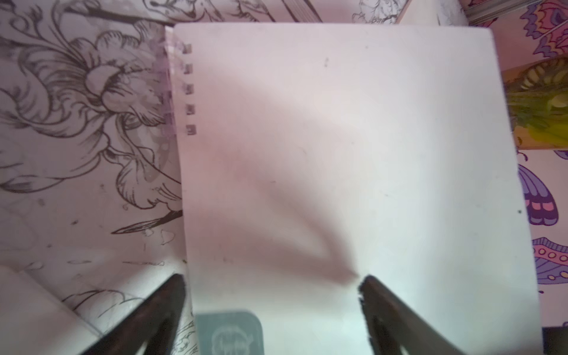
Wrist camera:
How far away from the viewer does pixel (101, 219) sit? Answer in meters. Around 0.091 meters.
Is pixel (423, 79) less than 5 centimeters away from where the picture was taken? Nope
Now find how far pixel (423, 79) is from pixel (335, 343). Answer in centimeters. Just about 13.4 centimeters.
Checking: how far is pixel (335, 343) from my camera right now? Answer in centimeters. Looks like 10.2 centimeters.
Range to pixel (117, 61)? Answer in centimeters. That's 9.2 centimeters.
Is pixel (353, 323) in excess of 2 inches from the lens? Yep
